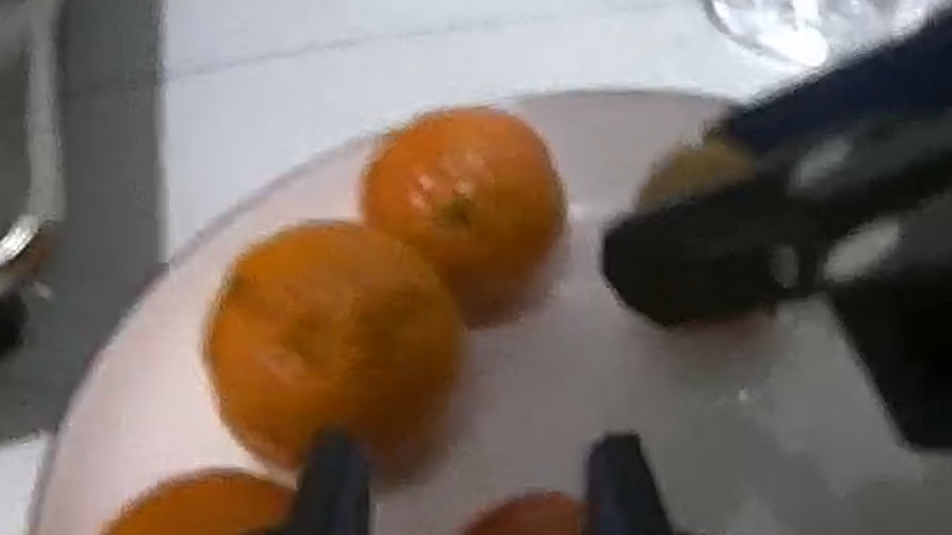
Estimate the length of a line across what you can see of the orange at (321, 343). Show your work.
Physical size ~ 4.3 cm
Edges: (204, 351), (463, 334)
Size in pixels = sqrt((463 - 204)**2 + (351 - 334)**2) = 260 px
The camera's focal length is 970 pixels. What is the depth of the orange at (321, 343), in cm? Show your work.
Depth = focal length * physical size / size in pixels = 970 * 4.3 / 260 = 16.0 cm
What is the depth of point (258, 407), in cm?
15.0
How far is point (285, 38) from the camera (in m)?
0.318
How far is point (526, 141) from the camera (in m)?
0.186
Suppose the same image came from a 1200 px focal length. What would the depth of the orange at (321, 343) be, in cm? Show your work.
Depth = focal length * physical size / size in pixels = 1200 * 4.3 / 260 = 19.8 cm
